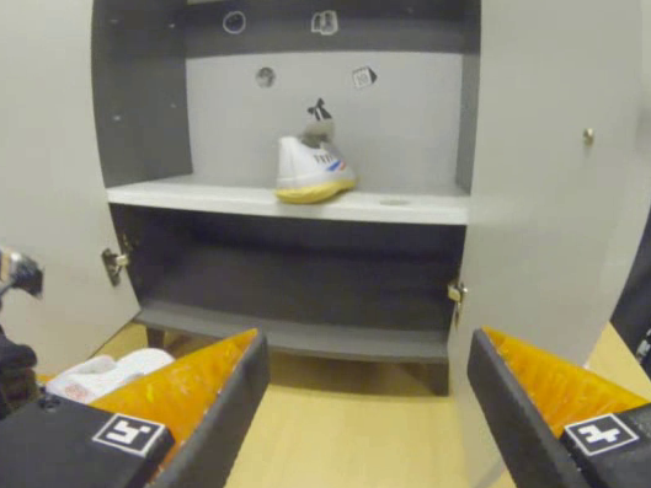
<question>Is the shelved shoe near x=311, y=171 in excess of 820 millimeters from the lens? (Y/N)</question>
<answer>N</answer>
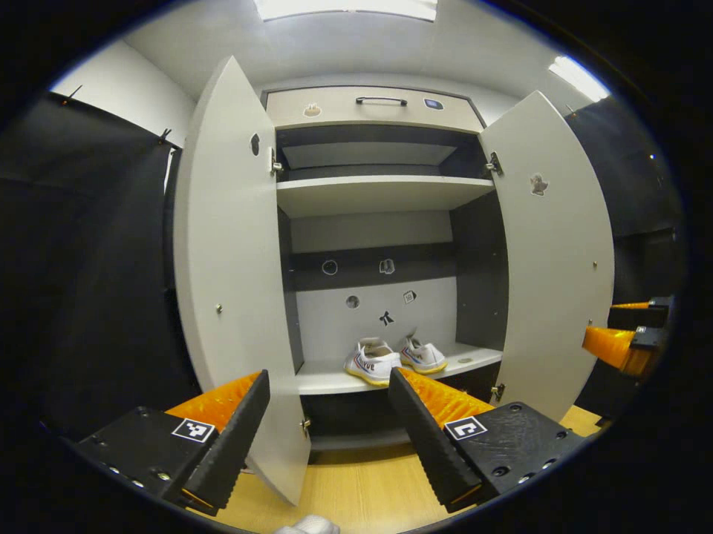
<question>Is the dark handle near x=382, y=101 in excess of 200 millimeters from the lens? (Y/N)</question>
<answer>Y</answer>
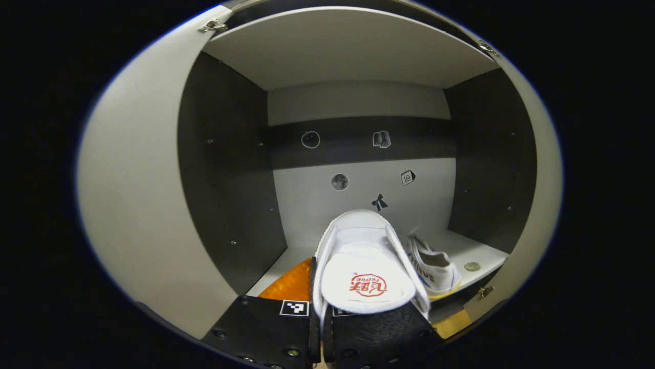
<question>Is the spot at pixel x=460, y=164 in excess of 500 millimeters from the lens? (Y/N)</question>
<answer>N</answer>
